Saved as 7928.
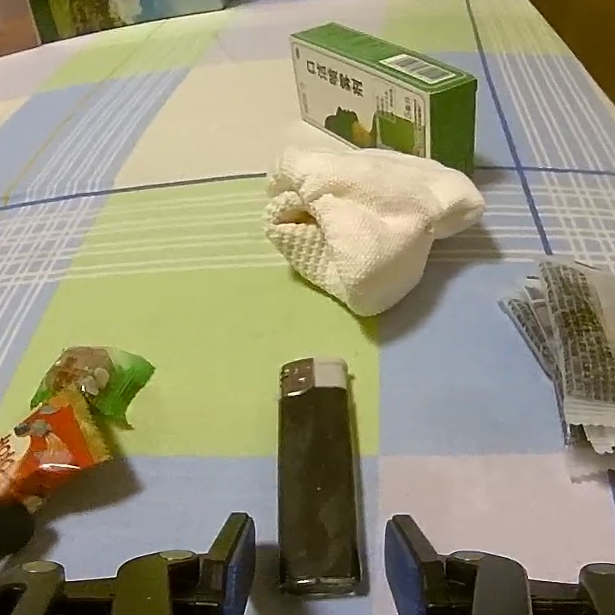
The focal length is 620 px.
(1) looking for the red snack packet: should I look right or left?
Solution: left
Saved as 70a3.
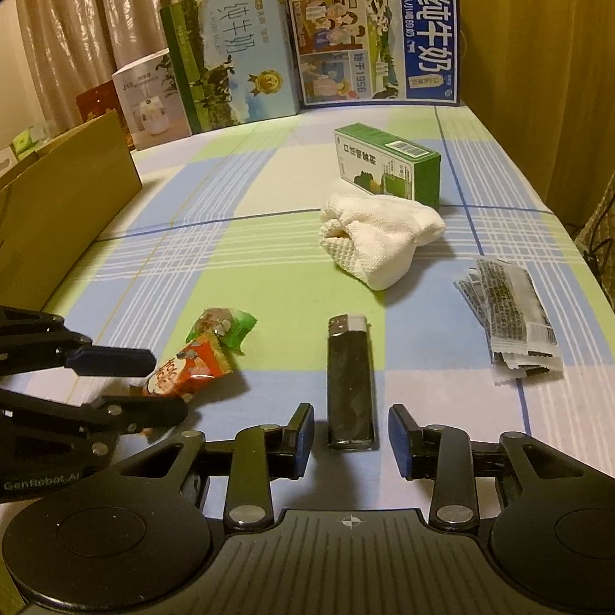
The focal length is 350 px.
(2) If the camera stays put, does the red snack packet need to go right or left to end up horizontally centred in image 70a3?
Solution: right
